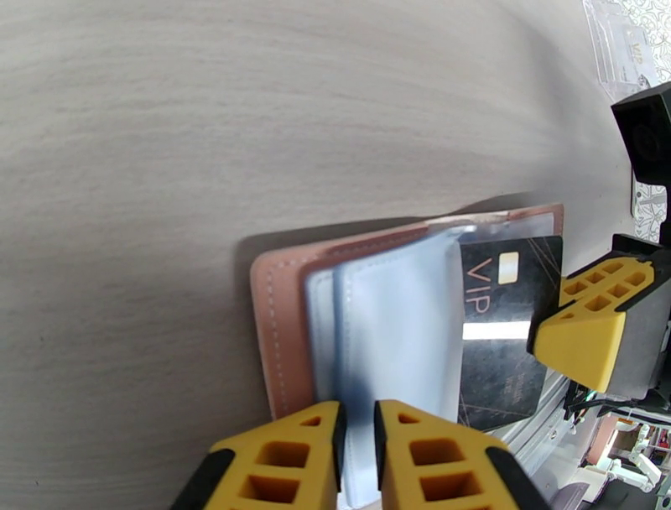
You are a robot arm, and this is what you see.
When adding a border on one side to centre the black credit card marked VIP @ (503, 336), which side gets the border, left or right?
Right

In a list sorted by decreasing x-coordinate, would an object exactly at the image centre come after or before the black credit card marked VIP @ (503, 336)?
After

